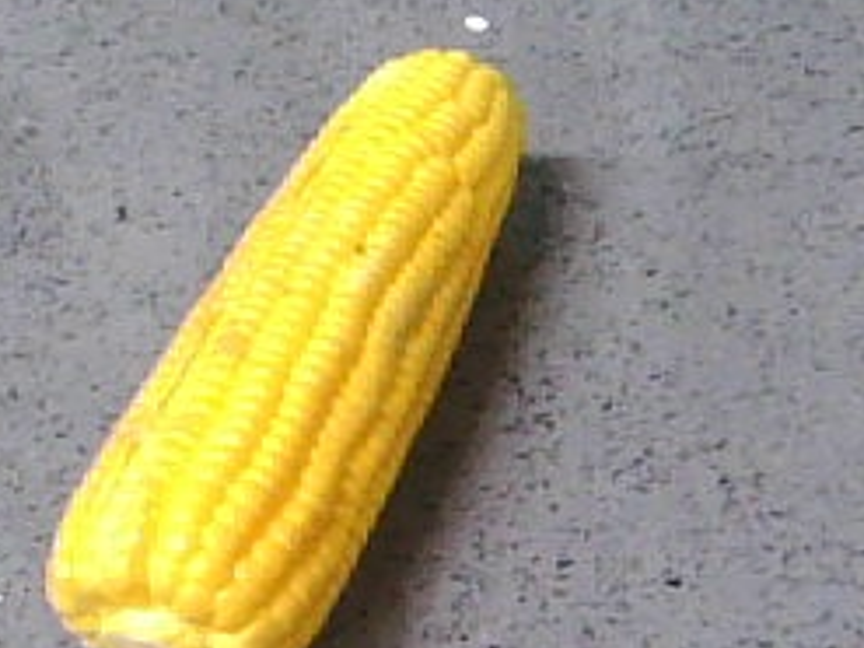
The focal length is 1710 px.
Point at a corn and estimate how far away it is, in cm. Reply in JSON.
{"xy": [215, 527], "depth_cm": 28.6}
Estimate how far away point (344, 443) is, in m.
0.30
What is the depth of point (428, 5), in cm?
45.5
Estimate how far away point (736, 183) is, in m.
0.39
